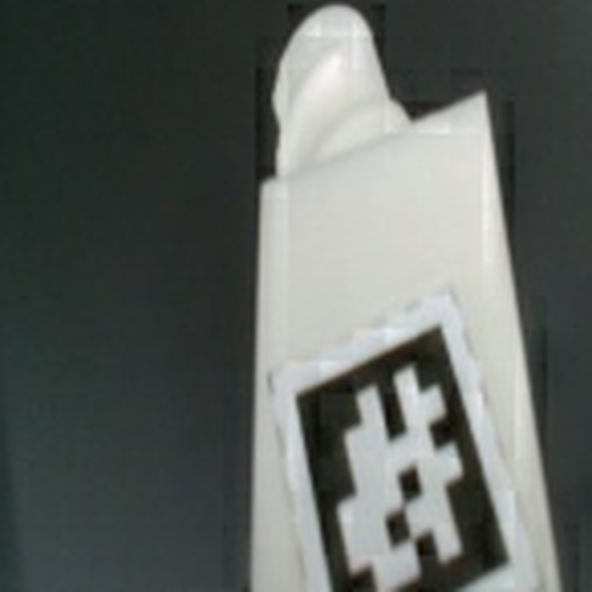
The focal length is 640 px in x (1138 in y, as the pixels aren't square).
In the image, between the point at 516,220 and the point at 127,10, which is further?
the point at 127,10

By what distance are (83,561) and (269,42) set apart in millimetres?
100

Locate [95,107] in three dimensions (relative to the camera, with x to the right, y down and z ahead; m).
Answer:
(-0.059, -0.031, 0.197)

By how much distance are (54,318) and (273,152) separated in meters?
0.069

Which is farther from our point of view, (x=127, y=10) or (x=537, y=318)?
(x=127, y=10)

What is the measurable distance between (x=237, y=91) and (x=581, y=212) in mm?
101

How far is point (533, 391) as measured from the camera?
0.173 metres

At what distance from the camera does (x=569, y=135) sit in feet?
0.578

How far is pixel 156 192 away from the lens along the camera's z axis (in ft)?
0.633

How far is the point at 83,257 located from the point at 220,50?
0.053 metres

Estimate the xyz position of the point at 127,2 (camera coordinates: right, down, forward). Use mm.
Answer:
(-49, -49, 198)

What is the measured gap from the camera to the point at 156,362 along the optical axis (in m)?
0.190

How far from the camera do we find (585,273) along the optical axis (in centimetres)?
17.3

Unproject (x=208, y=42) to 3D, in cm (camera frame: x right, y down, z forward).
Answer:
(-2.5, -4.2, 19.3)

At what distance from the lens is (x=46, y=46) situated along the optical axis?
0.200 metres

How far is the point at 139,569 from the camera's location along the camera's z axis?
187mm

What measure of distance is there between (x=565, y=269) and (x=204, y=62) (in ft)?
0.359

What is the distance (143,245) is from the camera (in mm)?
192

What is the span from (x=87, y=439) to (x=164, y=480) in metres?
0.023

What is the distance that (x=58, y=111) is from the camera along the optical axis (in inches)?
7.81
